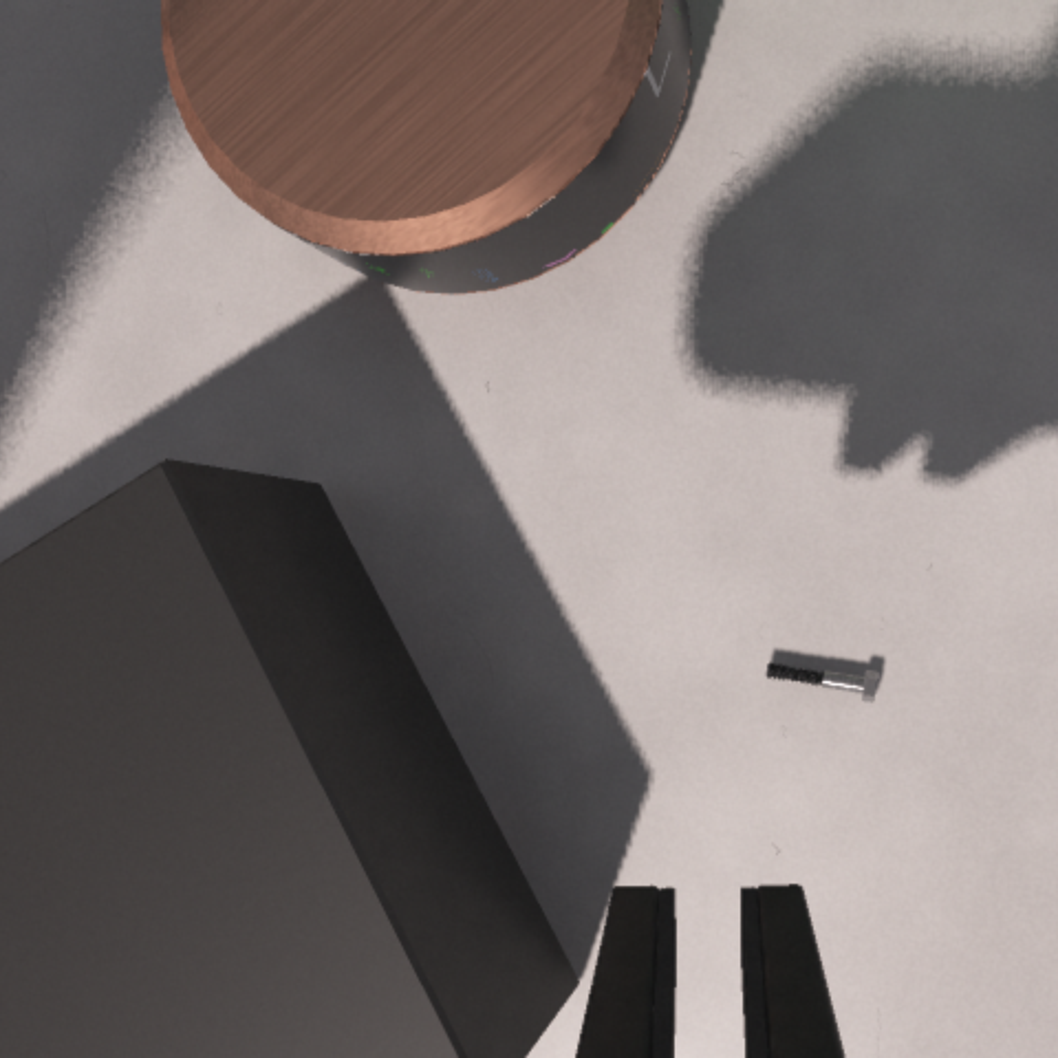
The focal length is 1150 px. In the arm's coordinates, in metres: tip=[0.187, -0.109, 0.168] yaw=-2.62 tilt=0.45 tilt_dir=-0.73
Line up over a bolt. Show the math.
Bolt: pixel (827, 679)
Going straight down, the gripper lands at: (770, 791)
Offset right in the picture ≈ 0.010 m
Offset up in the picture ≈ 0.020 m
Picture right, in the arm's axes = (cos(yaw), sin(yaw)) = (cos(-2.62), sin(-2.62)) = (-0.867, -0.498)
Picture up, in the arm's axes = (-sin(yaw), cos(yaw)) = (0.498, -0.867)
Move = offset right × picture right + offset up × picture up = 0.010 × (-0.867, -0.498) + 0.020 × (0.498, -0.867) = (0.001, -0.022) m
Goal = tip + move = (0.187, -0.109) + (0.001, -0.022) = (0.188, -0.131) m
Distance to move = √(0.001² + (-0.022)²) = 0.022 m
Lined up before moving (within 0.02 m)? 0.022 ≥ 0.02, so no
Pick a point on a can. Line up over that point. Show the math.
Can: pixel (433, 124)
Going straight down, the gripper lands at: (770, 791)
Offset right in the picture ≈ -0.047 m
Offset up in the picture ≈ 0.108 m
Picture right, in the arm's axes = (cos(yaw), sin(yaw)) = (cos(-2.62), sin(-2.62)) = (-0.867, -0.498)
Picture up, in the arm's axes = (-sin(yaw), cos(yaw)) = (0.498, -0.867)
Move = offset right × picture right + offset up × picture up = -0.047 × (-0.867, -0.498) + 0.108 × (0.498, -0.867) = (0.095, -0.070) m
Goal = tip + move = (0.187, -0.109) + (0.095, -0.070) = (0.282, -0.179) m
Distance to move = √(0.095² + (-0.070)²) = 0.118 m
Lined up before moving (within 0.02 m)? 0.118 ≥ 0.02, so no
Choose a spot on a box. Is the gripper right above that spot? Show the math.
Box: pixel (234, 801)
Going straight down, the gripper lands at: (770, 791)
Offset right in the picture ≈ -0.073 m
Offset up in the picture ≈ 0.006 m
Picture right, in the arm's axes = (cos(yaw), sin(yaw)) = (cos(-2.62), sin(-2.62)) = (-0.867, -0.498)
Picture up, in the arm's axes = (-sin(yaw), cos(yaw)) = (0.498, -0.867)
Move = offset right × picture right + offset up × picture up = -0.073 × (-0.867, -0.498) + 0.006 × (0.498, -0.867) = (0.066, 0.031) m
Goal = tip + move = (0.187, -0.109) + (0.066, 0.031) = (0.253, -0.078) m
Distance to move = √(0.066² + 0.031²) = 0.073 m
Lined up (within 0.02 m)? 0.073 ≥ 0.02, so no
